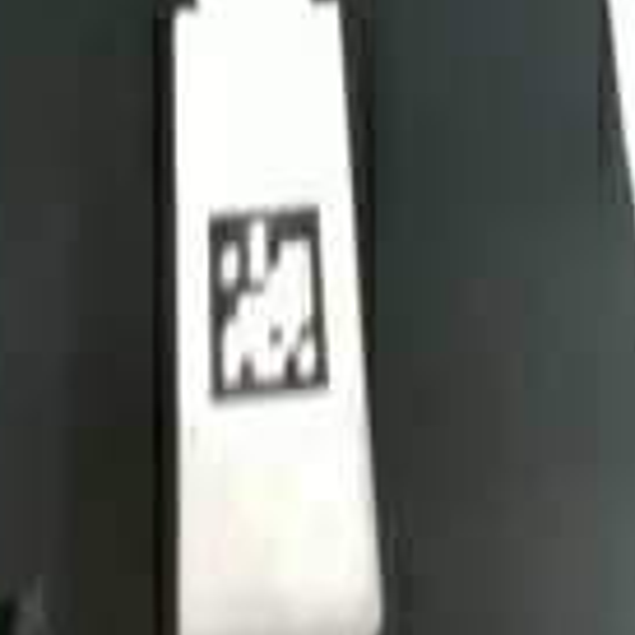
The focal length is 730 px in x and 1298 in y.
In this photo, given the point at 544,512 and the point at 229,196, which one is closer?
the point at 229,196

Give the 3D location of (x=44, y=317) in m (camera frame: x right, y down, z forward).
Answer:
(-0.057, 0.000, 0.151)

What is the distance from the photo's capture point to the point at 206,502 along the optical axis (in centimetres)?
11.4

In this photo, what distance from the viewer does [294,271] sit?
12.6 centimetres

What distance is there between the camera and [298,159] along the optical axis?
0.429ft

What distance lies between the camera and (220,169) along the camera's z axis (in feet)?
0.424

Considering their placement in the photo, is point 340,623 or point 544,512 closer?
point 340,623

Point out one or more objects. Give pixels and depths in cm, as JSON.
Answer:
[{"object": "white leg", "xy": [275, 294], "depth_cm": 12.5}]

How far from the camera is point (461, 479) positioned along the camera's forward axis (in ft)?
0.494

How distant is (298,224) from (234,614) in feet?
0.129

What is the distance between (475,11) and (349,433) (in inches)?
3.33

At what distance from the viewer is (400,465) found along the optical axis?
15.0 centimetres

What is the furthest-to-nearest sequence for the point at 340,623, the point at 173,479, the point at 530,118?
the point at 530,118
the point at 173,479
the point at 340,623

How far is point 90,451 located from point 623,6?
0.454ft

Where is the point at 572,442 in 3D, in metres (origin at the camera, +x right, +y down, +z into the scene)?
(0.053, 0.015, 0.154)

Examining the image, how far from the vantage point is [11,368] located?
0.148 meters

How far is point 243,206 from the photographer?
0.420 ft

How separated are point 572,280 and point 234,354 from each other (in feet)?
0.268
